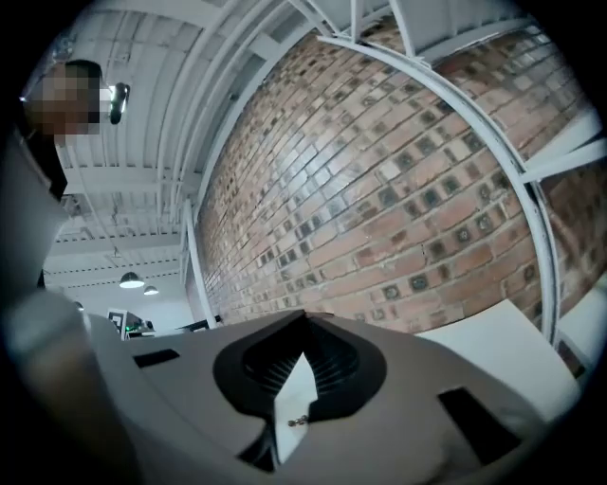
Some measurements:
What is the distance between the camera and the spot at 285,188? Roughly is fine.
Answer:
~605 millimetres
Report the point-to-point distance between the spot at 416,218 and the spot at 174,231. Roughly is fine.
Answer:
~3649 millimetres
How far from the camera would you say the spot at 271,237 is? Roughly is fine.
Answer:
~686 millimetres
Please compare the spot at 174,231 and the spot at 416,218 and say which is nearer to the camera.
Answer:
The spot at 416,218
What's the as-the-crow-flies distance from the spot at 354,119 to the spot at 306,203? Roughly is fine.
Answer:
~343 millimetres
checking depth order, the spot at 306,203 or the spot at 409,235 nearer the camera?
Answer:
The spot at 409,235
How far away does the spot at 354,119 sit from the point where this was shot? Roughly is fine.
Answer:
~380 millimetres
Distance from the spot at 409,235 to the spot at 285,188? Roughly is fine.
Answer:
~506 millimetres
